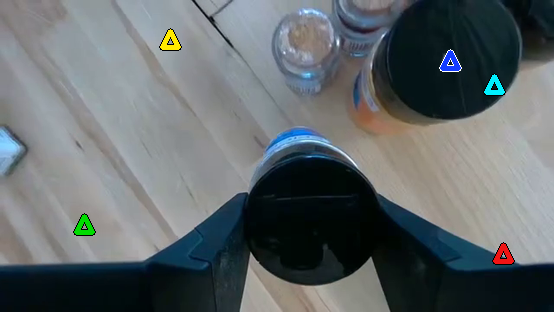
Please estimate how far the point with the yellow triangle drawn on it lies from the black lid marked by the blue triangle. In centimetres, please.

roughly 25 cm

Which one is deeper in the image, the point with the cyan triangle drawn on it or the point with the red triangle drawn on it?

The point with the red triangle drawn on it is further.

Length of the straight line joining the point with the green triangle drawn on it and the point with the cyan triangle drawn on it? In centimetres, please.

Somewhere around 35 cm.

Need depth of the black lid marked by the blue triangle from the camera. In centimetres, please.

Depth: 9 cm.

